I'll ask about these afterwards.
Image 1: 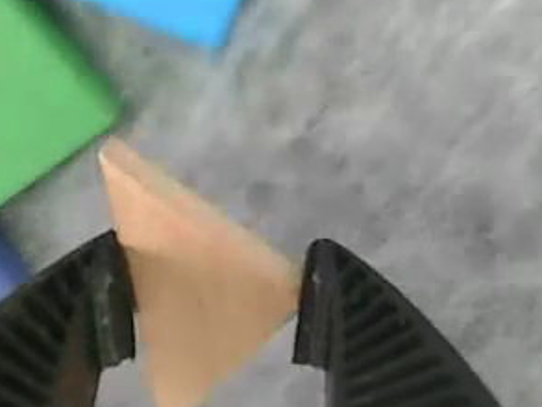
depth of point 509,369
Close to 0.187 m.
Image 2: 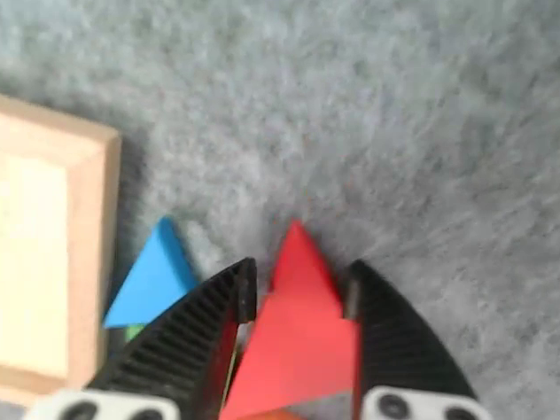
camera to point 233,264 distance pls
Depth: 0.116 m.
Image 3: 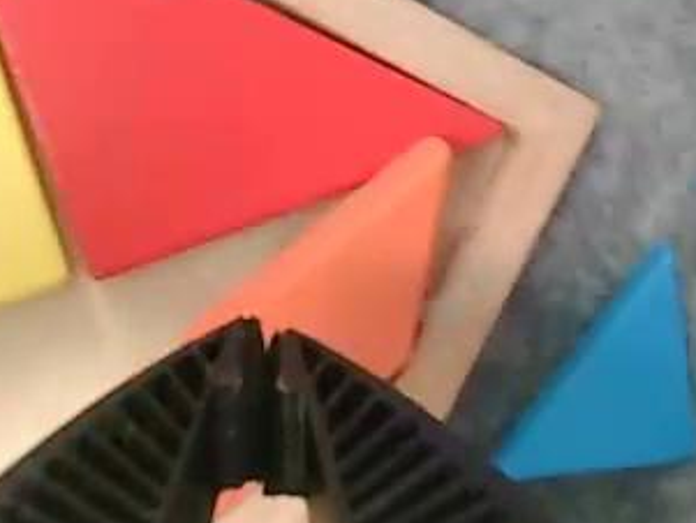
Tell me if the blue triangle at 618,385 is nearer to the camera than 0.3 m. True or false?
True.
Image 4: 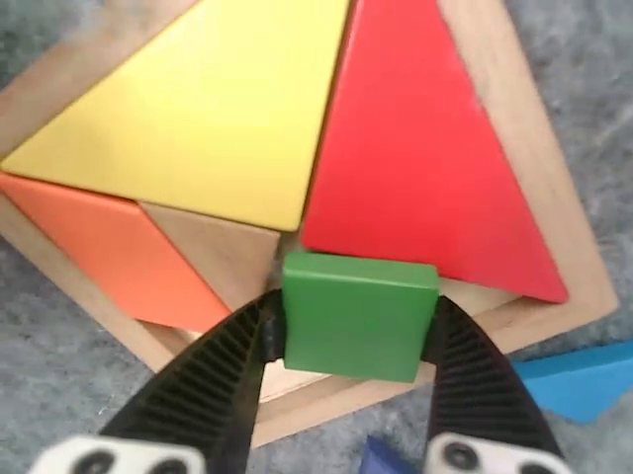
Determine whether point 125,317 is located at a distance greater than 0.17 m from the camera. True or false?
False.
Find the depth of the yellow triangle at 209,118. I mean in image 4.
Maybe 0.098 m.
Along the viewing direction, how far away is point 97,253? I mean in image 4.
Maybe 0.118 m.
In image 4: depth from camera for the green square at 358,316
0.109 m.
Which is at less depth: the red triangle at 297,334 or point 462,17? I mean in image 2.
Point 462,17 is the nearer one.
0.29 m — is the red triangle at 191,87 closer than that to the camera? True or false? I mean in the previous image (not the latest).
True.
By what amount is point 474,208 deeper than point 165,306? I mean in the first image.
My estimate is 0.032 m.
